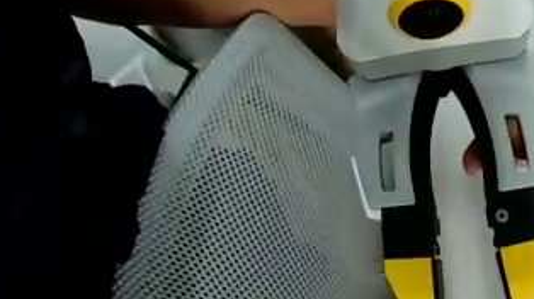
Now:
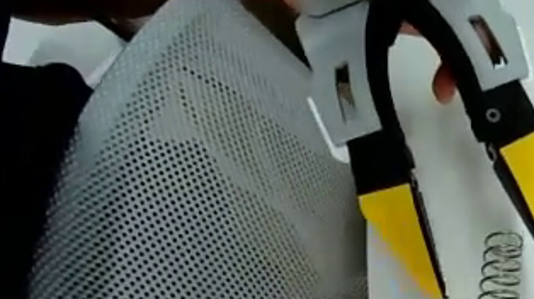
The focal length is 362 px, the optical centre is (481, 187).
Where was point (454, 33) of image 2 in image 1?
moved
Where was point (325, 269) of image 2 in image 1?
[365, 257]
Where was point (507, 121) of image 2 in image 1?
moved
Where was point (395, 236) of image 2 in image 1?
moved
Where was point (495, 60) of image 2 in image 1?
moved
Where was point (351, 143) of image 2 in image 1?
moved
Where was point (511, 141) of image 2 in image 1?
moved
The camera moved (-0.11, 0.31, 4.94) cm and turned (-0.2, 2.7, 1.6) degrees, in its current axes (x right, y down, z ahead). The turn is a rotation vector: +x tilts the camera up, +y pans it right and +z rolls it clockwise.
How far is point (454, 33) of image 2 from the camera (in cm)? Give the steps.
Same point in image 1: it moved, so can't triangulate
Depth ≈ 13.5 cm
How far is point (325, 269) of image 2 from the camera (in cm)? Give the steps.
Same point in image 1: (365, 257)
Lens distortion: too large to triangulate
Depth ≈ 21.5 cm
